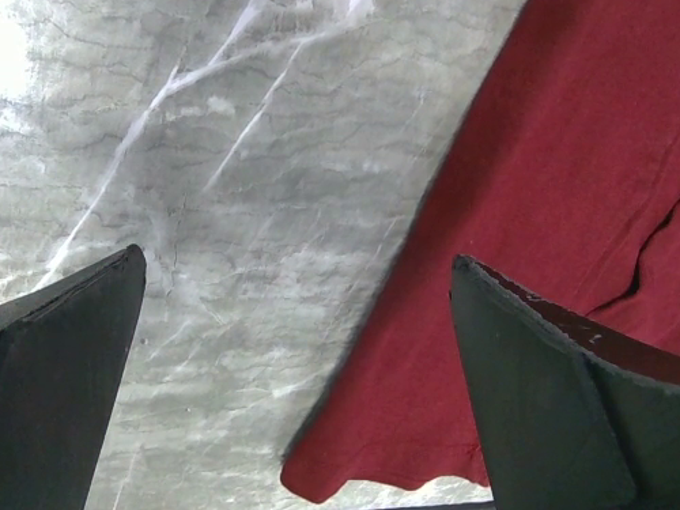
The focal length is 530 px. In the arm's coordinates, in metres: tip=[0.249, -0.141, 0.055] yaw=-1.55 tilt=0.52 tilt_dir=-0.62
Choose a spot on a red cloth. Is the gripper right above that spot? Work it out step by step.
Red cloth: pixel (612, 95)
Spot straight below the gripper: (259, 194)
Offset right in the picture ≈ 0.139 m
Offset up in the picture ≈ 0.027 m
Picture right, in the arm's axes = (cos(yaw), sin(yaw)) = (cos(-1.55), sin(-1.55)) = (0.021, -1.000)
Picture up, in the arm's axes = (-sin(yaw), cos(yaw)) = (1.000, 0.021)
Move = offset right · picture right + offset up · picture up = 0.139 · (0.021, -1.000) + 0.027 · (1.000, 0.021) = (0.030, -0.138) m
New position = tip + move = (0.249, -0.141) + (0.030, -0.138) = (0.279, -0.279) m
Length of the move = √(0.030² + (-0.138)²) = 0.141 m
Lined up (within 0.02 m)? 0.141 ≥ 0.02, so no
